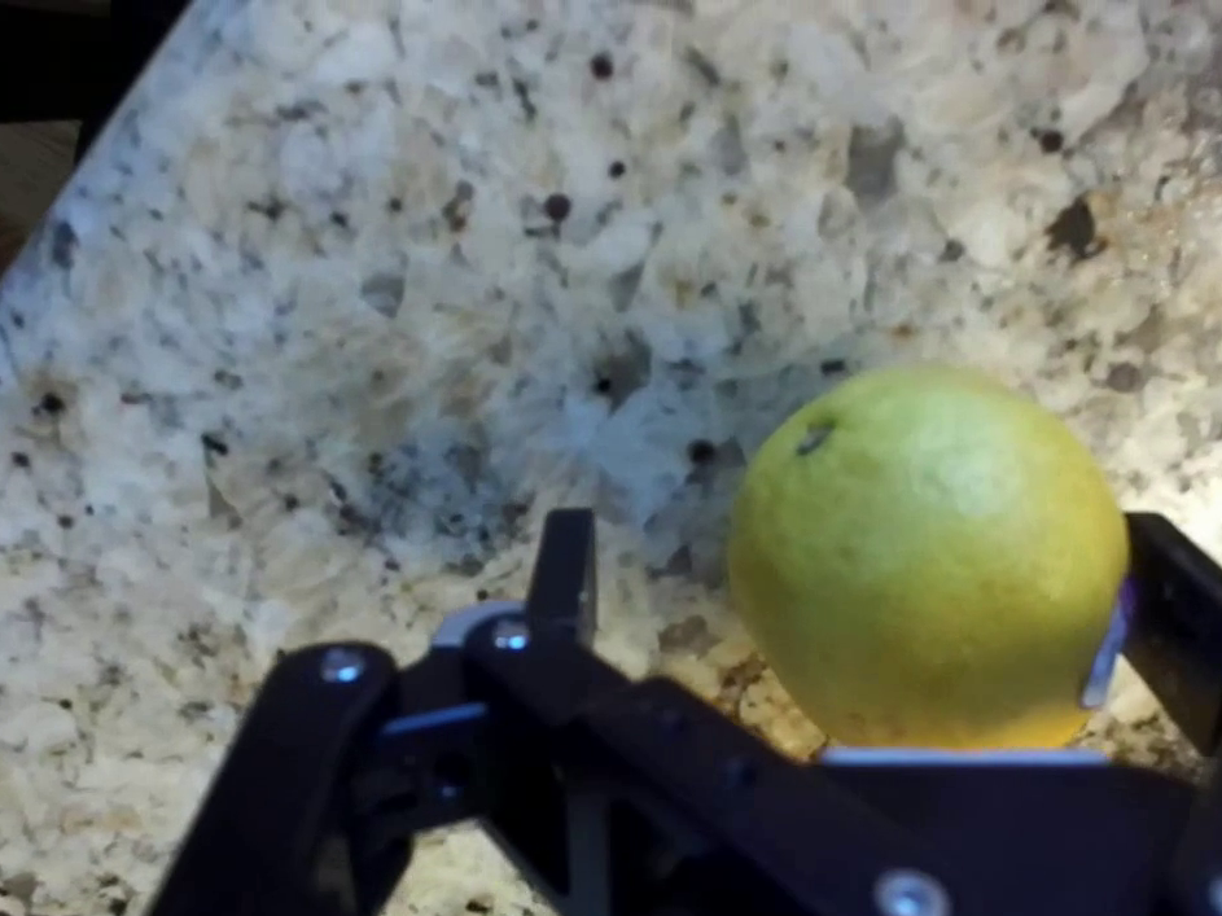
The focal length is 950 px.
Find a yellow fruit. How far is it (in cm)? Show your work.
Position in the image: (929, 544)
Edges: (727, 549), (1129, 564)
Size in the image = √((1129 − 727)² + (564 − 549)²) = 402 px
Real size ≈ 5.6 cm
Distance from the camera = focal length × real size / size in the image = 950 × 5.6 / 402 = 13.2 cm
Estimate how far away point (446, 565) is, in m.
0.17
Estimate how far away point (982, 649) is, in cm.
12.3
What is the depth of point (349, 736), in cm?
9.6
